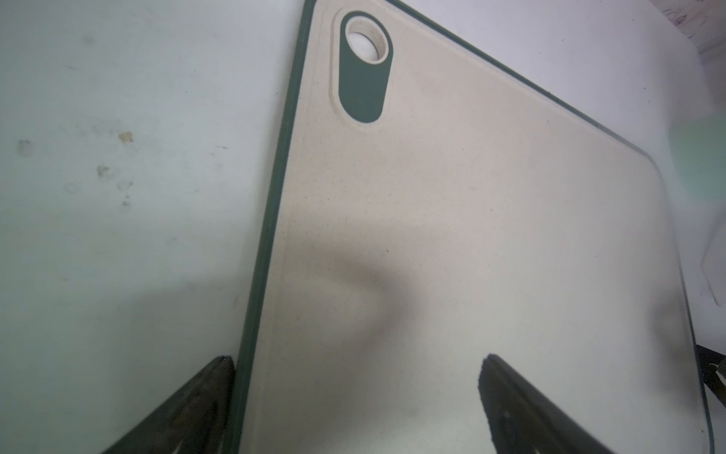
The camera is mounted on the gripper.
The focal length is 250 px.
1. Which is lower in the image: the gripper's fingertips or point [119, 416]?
point [119, 416]
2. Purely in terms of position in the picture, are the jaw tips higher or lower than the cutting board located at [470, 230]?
lower
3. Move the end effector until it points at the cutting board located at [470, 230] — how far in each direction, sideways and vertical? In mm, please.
63 right, 19 up
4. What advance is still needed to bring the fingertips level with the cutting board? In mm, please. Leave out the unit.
66
